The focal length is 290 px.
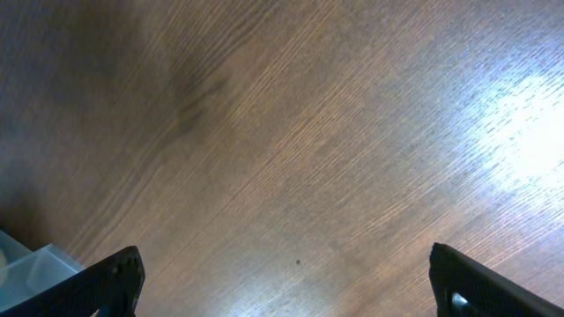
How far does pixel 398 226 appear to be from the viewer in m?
0.255

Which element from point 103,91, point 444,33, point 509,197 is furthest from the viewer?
point 103,91

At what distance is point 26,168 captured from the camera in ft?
1.041

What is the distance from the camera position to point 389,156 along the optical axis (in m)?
0.237

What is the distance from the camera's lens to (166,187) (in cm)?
29.0

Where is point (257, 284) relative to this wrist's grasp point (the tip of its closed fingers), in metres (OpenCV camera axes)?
(-0.023, 0.102, 0.211)

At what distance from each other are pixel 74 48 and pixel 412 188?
1.080 ft

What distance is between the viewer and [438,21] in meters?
0.202

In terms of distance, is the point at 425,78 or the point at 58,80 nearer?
the point at 425,78

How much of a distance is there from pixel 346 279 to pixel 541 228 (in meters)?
0.169

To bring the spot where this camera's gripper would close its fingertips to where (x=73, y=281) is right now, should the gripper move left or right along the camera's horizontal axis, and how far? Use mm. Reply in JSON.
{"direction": "left", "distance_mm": 52}

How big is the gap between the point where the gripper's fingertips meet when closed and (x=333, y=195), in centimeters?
17.0

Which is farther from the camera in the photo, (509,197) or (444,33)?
(509,197)

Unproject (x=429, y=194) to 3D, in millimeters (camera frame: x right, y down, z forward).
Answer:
(127, 31, 241)

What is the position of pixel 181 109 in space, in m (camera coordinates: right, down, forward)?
(-0.090, -0.044, 0.260)

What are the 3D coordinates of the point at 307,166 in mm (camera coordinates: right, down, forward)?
(25, 8, 254)

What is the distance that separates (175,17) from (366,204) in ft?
0.749

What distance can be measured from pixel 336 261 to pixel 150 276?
21.7 cm

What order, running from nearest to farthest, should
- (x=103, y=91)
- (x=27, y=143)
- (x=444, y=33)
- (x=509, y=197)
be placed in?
(x=444, y=33), (x=509, y=197), (x=103, y=91), (x=27, y=143)

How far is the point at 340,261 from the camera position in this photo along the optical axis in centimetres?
27.7

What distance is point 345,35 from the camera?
216mm

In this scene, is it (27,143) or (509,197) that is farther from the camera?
(27,143)

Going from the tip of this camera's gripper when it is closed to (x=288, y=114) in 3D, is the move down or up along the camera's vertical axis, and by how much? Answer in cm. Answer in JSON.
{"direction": "up", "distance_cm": 7.2}

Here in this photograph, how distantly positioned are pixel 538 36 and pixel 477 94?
0.050 m

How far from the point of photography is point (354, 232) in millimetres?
265

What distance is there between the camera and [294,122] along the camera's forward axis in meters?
0.244

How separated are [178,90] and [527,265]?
1.116 feet
